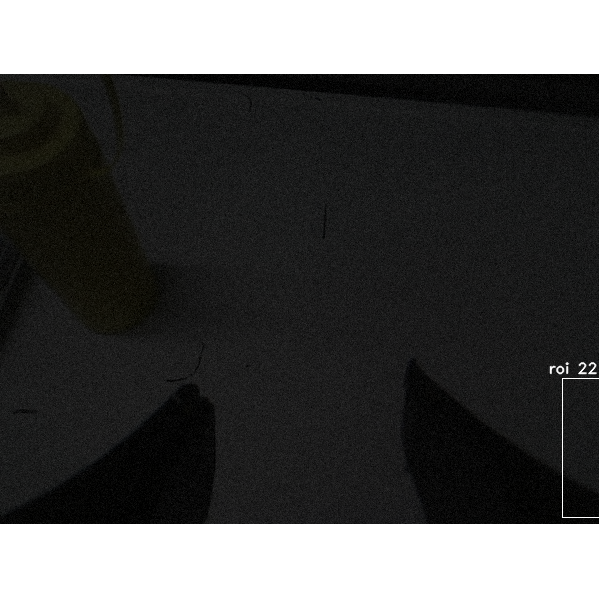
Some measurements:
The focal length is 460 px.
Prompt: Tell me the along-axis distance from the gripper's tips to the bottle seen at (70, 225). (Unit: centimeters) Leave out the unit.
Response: 12.9

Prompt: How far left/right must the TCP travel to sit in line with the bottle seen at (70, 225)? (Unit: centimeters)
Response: 11.7 to the left

